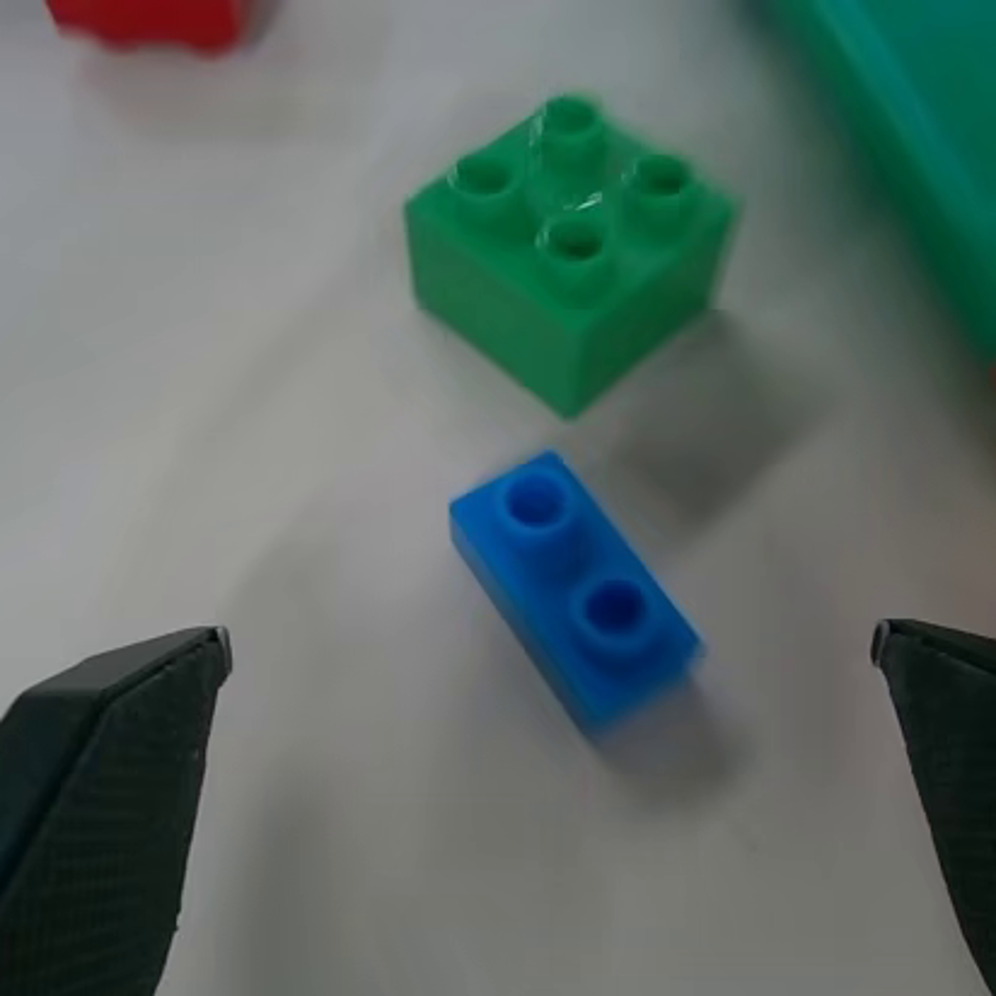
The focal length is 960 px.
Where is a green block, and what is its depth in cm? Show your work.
Location: (569, 242)
Endpoints: (461, 159), (675, 329)
Size in the image = √((675 - 461)² + (329 - 159)²) = 273 px
Physical size ≈ 4.0 cm
Depth = focal length · physical size / size in the image = 960 · 4.0 / 273 = 14.1 cm
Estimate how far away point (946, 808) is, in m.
0.09
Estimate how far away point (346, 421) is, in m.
0.15
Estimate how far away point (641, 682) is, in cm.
11.1
